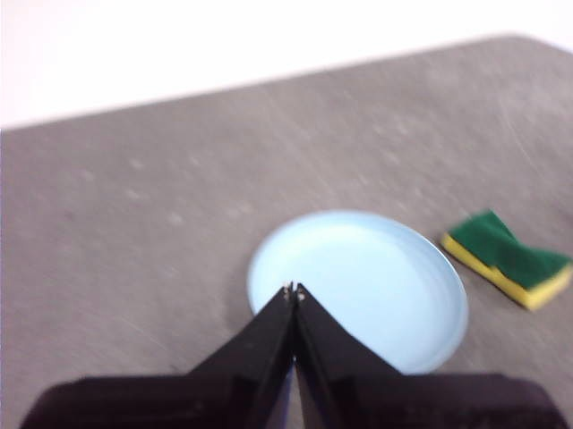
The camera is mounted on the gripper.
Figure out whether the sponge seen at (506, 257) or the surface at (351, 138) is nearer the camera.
sponge seen at (506, 257)
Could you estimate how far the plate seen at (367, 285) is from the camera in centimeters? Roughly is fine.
42
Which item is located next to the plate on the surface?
The sponge is next to the plate.
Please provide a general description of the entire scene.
A dark, speckled surface holds a round, pale blue plate and a green and yellow sponge. The black tips of a gripper extend into the view from the bottom, and the background beyond the surface is bright white.
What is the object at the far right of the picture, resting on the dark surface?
A green and yellow sponge.
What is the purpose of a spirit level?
A spirit level is used to check whether a surface is perfectly horizontal or vertical.
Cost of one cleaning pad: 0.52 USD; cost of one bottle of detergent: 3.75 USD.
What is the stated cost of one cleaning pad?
The stated cost of one cleaning pad is 0.52 USD.
